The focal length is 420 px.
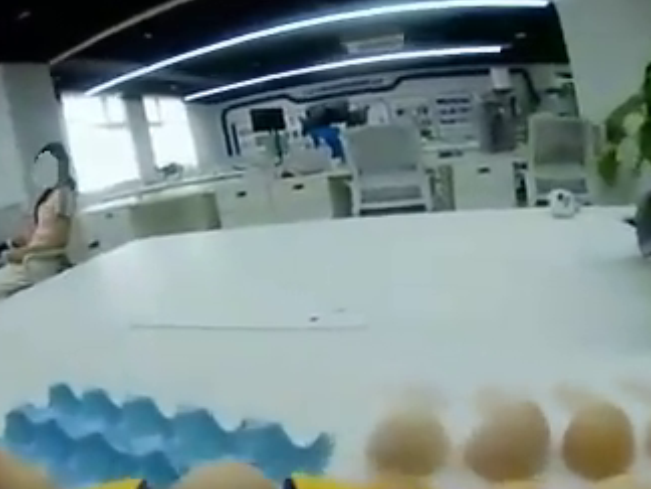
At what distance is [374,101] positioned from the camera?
6.19 m

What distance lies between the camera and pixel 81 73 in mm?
4425

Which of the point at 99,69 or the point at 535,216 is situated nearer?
the point at 535,216

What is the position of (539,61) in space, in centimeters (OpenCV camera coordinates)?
(347.7, -280.9, 551.7)

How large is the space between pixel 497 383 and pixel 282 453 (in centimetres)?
16.8

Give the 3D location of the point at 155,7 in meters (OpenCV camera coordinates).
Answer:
(-1.414, -2.266, 3.257)

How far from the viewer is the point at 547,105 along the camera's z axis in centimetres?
562.9

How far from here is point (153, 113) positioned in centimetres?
546.9

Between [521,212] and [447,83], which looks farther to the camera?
[447,83]

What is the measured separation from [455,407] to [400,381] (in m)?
0.10

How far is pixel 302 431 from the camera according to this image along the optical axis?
253mm

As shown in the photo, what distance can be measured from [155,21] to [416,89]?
393.6 centimetres

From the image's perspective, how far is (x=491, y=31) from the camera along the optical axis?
5.49 metres

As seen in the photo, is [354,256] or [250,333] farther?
[354,256]

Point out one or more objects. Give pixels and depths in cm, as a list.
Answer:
- blue egg tray (151, 447): 18.6 cm

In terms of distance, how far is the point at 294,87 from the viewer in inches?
236.73

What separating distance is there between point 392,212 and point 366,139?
1.440 ft

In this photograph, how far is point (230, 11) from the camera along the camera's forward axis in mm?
3910
